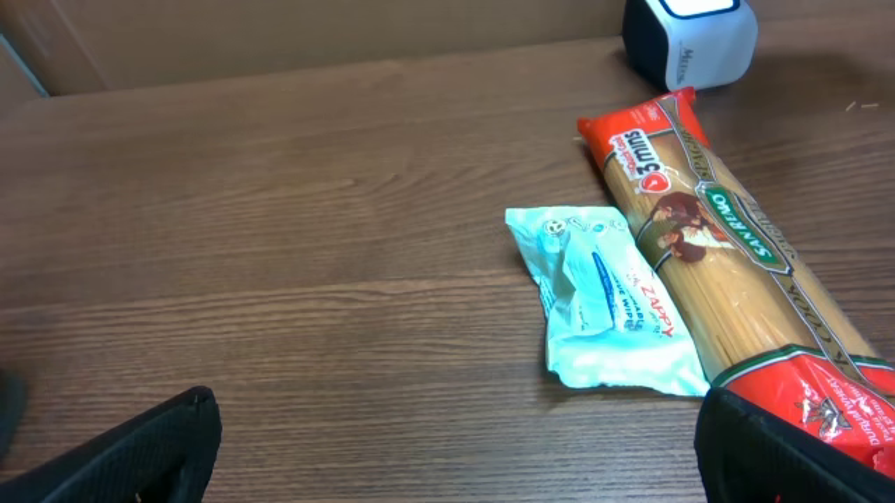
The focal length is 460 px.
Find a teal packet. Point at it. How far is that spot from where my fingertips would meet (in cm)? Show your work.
Where the fingertips would meet: at (444, 413), depth ≈ 9.5 cm
Teal packet: at (620, 341), depth ≈ 23.3 cm
Forward = object depth − fingertip depth = 23.3 − 9.5 = 13.8 cm
Right of the fingertips ≈ 8.9 cm
Down from the fingertips ≈ 1.2 cm
Straight-line distance = √(forward² + right² + down²) = √(13.8² + 8.9² + 1.2²) = 16.5 cm
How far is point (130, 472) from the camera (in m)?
0.071
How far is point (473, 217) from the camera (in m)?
0.346
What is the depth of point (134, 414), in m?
0.255
